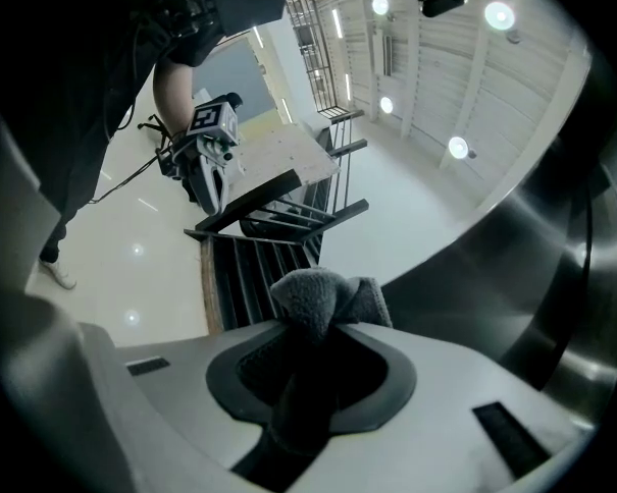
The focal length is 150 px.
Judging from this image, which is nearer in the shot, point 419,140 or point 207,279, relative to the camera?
point 207,279

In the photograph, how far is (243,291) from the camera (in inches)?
54.34

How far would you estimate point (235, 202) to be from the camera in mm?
1428

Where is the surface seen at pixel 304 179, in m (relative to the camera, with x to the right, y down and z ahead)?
(-0.048, -0.743, 1.609)

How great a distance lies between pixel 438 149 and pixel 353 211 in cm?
373.8

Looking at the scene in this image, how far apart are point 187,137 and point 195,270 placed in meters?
1.425

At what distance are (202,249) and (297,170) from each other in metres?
1.363

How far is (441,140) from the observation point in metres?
2.744

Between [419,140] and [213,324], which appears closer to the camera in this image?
[213,324]

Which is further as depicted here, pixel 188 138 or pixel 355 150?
pixel 355 150

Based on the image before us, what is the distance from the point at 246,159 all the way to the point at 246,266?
160.0cm

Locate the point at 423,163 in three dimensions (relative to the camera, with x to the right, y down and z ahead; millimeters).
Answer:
(3192, -2291, 3266)

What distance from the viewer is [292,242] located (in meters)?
2.326

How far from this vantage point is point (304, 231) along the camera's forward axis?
238.9 centimetres

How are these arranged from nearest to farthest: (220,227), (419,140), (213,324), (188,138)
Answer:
(188,138), (213,324), (220,227), (419,140)

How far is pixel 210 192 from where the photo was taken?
0.211 m

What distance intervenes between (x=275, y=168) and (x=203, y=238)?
1.190m

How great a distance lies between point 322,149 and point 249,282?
182.6cm

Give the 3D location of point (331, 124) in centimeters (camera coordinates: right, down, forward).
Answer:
(59.8, -320.5, 332.2)

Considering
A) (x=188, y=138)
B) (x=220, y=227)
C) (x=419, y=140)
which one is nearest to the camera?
(x=188, y=138)

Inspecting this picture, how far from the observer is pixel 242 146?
7.385 ft

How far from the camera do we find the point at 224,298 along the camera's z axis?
4.193 feet

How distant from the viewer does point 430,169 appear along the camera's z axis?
3160mm
